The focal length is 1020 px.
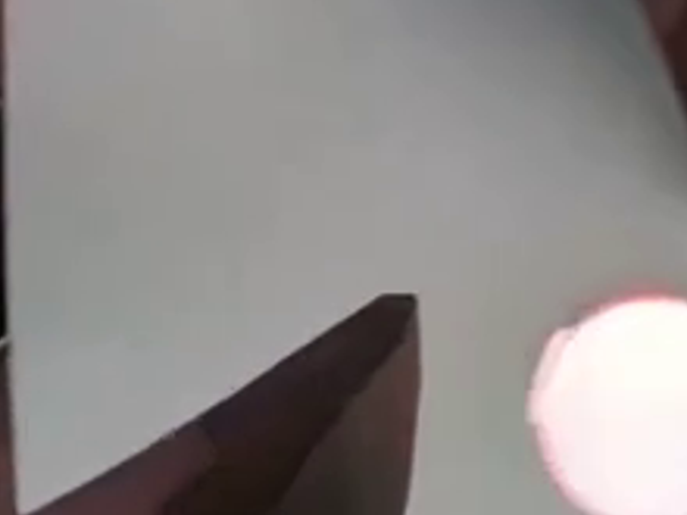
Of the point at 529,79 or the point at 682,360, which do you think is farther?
the point at 529,79

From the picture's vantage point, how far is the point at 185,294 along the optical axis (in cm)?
18.9

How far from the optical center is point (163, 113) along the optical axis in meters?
0.189

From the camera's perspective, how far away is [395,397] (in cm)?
9.3

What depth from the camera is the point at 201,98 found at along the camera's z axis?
18.8cm

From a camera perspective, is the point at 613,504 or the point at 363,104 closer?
the point at 613,504

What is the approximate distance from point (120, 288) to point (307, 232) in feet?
0.116

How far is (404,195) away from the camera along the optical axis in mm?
180

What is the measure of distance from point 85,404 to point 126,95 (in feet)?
0.182

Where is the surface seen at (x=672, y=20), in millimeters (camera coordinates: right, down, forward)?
(47, -34, 136)

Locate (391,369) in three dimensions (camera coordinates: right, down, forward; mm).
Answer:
(5, 10, 91)

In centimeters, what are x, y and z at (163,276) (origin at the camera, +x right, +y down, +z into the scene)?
(-3.1, 0.3, 19.0)

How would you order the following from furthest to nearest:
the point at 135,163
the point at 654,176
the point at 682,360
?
the point at 135,163 > the point at 654,176 > the point at 682,360

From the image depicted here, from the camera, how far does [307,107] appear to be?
18.3 cm

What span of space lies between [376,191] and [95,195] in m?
0.051

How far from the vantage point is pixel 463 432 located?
17.8 cm

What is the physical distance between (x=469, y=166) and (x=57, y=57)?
3.08 inches

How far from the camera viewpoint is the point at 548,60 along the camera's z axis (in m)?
0.173

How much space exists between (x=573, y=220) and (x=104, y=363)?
0.087 meters

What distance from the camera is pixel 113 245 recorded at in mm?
192

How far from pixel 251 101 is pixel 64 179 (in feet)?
0.121

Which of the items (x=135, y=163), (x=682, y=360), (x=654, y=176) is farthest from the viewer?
(x=135, y=163)
